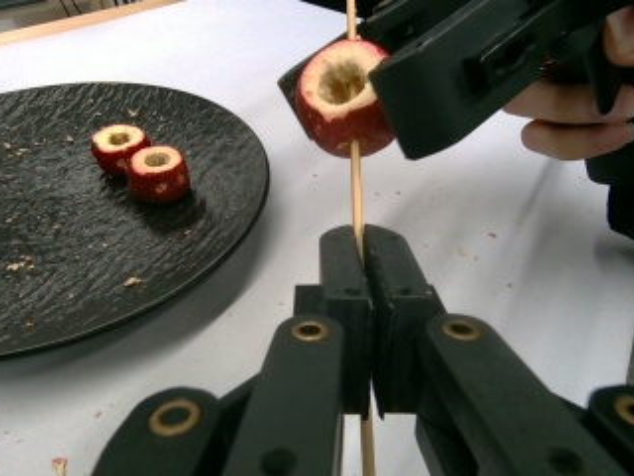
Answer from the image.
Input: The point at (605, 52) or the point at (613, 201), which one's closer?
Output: The point at (605, 52).
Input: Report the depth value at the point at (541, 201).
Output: Roughly 25.9 centimeters.
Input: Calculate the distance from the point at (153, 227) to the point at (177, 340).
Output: Roughly 6.0 centimeters.
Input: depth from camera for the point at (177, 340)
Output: Roughly 17.3 centimeters.
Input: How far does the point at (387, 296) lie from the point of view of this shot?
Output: Roughly 7.9 centimeters.
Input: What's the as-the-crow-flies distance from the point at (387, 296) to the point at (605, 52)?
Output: Roughly 11.6 centimeters.
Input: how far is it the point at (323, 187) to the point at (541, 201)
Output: Roughly 13.1 centimeters.
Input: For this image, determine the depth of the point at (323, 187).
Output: Roughly 25.5 centimeters.
